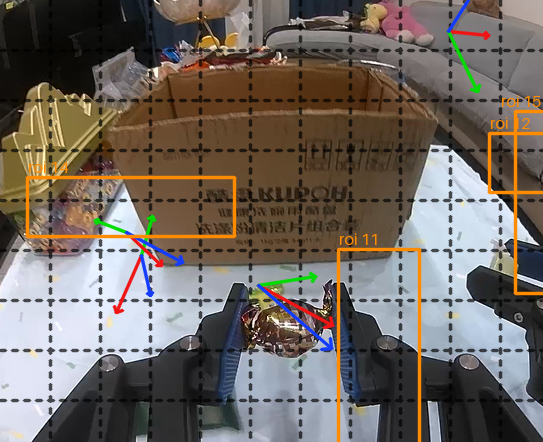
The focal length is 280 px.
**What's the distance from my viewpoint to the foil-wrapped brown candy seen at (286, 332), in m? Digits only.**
0.099

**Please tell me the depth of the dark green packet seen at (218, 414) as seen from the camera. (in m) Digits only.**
0.157

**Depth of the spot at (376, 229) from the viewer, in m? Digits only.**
0.228

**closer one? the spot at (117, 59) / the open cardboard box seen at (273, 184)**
open cardboard box seen at (273, 184)

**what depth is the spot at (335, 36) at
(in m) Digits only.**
1.556

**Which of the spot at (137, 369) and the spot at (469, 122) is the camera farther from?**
spot at (469, 122)

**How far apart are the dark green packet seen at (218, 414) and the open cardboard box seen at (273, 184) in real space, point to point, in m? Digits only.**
0.166

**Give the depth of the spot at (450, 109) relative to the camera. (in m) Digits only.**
0.986

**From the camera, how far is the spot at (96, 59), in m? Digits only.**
1.332

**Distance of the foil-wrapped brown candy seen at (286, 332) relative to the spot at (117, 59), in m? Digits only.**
0.595

